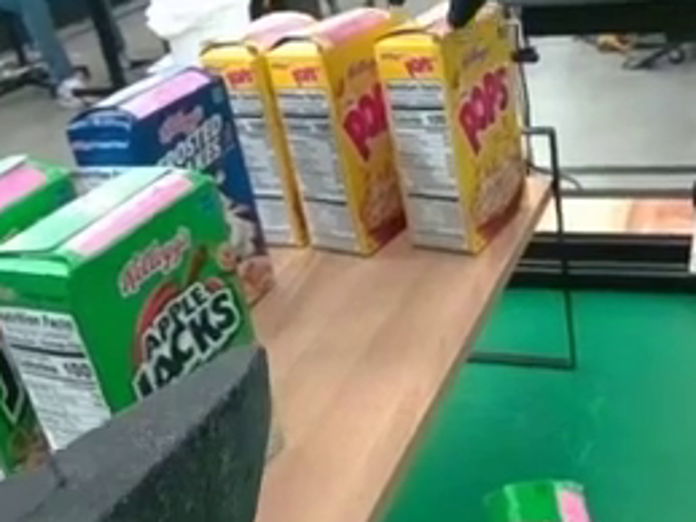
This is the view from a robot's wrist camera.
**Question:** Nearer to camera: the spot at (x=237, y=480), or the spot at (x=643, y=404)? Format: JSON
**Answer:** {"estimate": "spot at (x=237, y=480)"}

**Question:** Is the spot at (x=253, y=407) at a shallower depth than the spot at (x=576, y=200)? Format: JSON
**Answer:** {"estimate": true}

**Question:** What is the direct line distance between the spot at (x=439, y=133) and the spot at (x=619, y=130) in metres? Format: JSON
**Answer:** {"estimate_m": 2.897}

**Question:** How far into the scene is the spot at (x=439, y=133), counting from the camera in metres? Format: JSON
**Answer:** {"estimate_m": 0.436}

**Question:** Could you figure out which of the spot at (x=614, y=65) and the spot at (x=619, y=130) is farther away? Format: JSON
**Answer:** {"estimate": "spot at (x=614, y=65)"}

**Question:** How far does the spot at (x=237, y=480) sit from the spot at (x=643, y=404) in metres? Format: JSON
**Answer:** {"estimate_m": 0.517}

